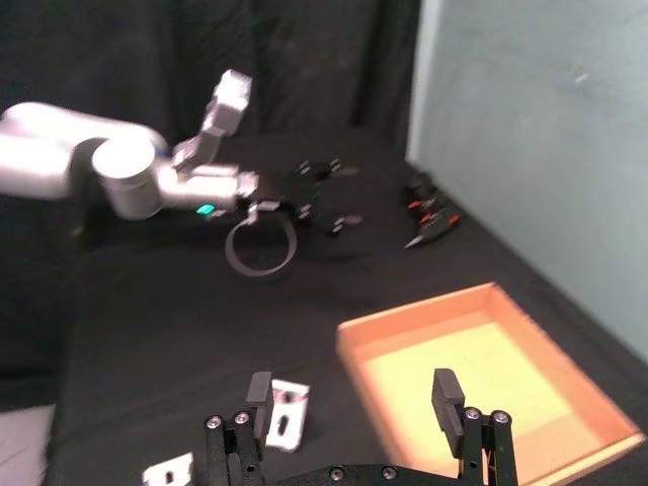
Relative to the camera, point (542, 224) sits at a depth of 865 mm.
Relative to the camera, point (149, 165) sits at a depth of 422 mm.
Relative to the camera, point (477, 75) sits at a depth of 959 mm.
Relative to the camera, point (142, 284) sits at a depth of 500 mm.
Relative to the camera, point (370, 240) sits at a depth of 596 mm.
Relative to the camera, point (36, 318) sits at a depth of 1026 mm.
